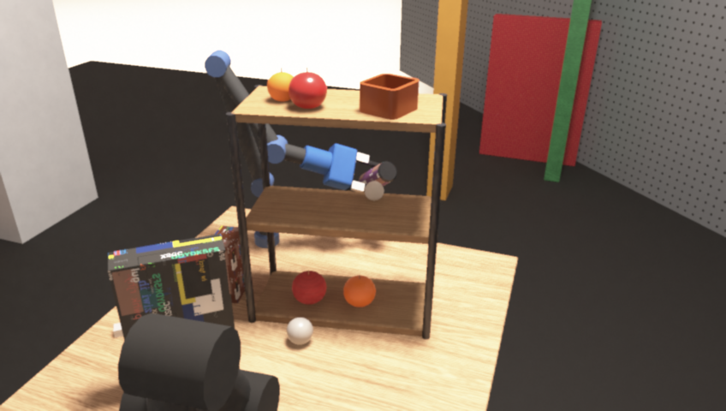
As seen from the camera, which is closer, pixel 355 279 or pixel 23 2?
pixel 355 279

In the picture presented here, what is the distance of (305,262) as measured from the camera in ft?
5.066

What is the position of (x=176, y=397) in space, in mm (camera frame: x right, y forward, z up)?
(-205, 648, -211)

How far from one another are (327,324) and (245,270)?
220 millimetres

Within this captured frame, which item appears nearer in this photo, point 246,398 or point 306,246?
point 246,398

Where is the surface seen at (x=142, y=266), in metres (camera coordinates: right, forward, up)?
(-0.374, 1.001, -0.104)

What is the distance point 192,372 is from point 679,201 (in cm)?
363.1

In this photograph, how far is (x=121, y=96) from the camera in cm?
560.7

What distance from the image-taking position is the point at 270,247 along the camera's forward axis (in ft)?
4.726

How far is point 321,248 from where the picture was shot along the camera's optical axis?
5.263 feet

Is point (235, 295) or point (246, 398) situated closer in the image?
point (246, 398)

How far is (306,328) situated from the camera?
1.239 metres

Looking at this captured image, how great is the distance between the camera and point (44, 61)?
319.5 cm

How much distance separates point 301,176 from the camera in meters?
4.038

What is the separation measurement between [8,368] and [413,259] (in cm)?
185.9

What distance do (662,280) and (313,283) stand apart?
2.323m

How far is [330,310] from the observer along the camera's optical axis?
4.399ft

